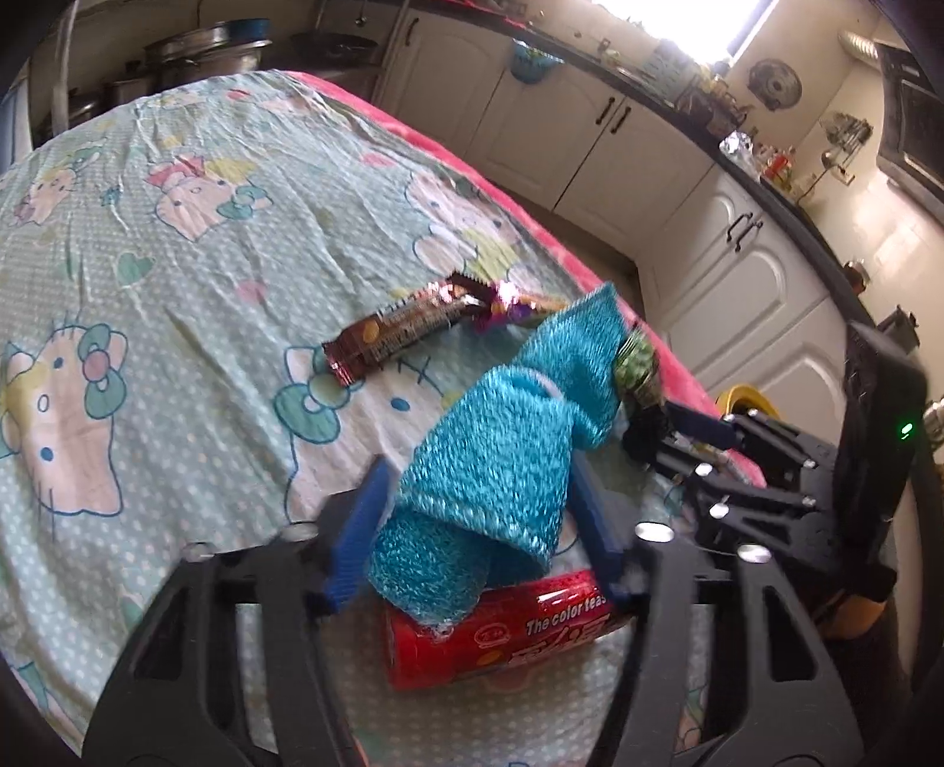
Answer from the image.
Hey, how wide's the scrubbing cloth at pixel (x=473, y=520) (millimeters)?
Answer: 42 mm
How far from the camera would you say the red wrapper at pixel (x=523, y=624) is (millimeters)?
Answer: 89 mm
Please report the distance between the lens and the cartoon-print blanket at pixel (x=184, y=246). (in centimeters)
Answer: 14.2 cm
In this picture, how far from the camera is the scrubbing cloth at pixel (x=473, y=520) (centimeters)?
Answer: 8.8 cm
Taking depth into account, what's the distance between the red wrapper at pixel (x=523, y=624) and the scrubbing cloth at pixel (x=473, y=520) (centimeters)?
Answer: 4.0 cm
